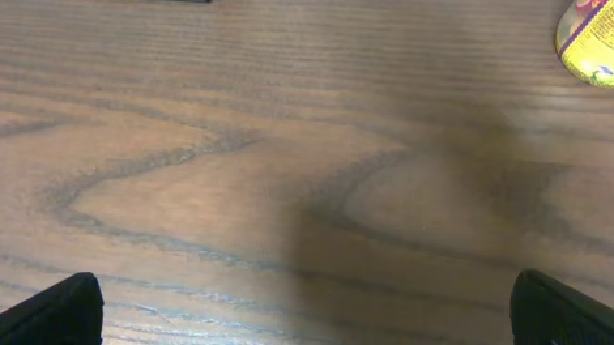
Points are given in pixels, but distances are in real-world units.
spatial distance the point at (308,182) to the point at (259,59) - 80 mm
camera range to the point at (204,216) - 211 mm
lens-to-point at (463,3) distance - 250 mm
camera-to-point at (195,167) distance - 220 mm
